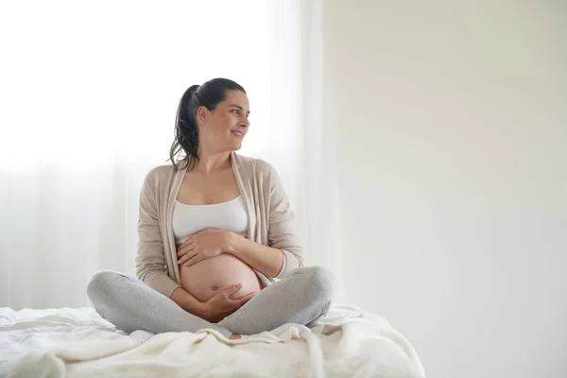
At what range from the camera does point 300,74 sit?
274cm

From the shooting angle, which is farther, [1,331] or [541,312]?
[541,312]

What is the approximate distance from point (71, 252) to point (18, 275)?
10.2 inches

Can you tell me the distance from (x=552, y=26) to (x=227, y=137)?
179cm

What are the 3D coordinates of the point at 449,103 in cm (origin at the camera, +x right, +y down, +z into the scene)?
(79, -41, 278)

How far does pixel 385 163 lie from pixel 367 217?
270mm

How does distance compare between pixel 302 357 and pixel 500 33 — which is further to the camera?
pixel 500 33

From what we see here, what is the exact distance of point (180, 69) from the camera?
2.72 meters

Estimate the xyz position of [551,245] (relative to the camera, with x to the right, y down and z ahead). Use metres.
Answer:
(1.25, 0.26, 2.71)

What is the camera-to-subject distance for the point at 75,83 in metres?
2.71

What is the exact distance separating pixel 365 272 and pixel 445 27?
1237 mm

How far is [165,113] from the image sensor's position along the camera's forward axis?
2715 millimetres

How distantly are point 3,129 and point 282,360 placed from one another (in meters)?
2.07

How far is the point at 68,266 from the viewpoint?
2.68 metres

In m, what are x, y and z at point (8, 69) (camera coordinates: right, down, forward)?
(-1.28, -0.56, 2.71)

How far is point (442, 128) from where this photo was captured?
277 centimetres

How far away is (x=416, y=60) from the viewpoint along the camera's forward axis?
9.14 ft

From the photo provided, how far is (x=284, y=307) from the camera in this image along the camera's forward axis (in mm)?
1482

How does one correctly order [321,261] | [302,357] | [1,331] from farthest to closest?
[321,261] > [1,331] > [302,357]

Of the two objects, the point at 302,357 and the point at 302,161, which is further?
the point at 302,161

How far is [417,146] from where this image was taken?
2760 mm

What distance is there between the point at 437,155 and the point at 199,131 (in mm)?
1240

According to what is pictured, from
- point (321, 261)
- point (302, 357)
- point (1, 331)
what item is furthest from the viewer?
point (321, 261)
